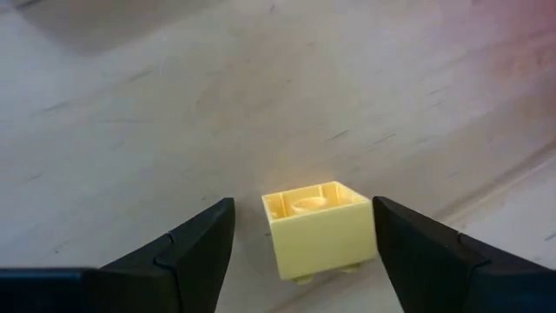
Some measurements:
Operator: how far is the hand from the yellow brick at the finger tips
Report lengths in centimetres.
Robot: 2.5
